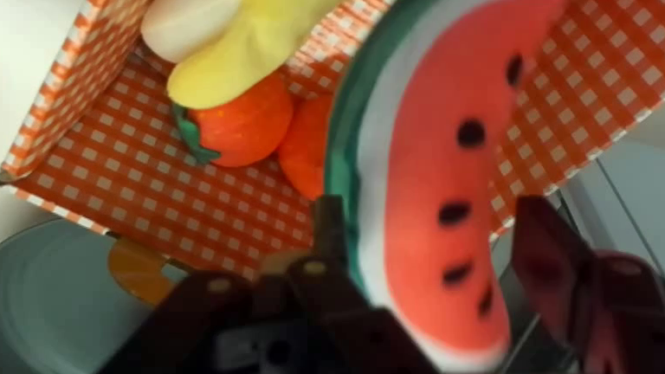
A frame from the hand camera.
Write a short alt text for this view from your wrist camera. A toy watermelon slice between a robot's gripper jaws, above a checkered basket of toy food.
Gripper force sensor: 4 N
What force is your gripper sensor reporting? My gripper force sensor is reporting 4 N.
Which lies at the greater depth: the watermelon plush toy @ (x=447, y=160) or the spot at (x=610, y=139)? spot at (x=610, y=139)
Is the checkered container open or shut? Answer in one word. Open
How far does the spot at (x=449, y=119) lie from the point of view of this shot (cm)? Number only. 16.1
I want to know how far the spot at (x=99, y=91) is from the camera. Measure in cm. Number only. 27.5
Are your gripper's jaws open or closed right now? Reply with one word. Open
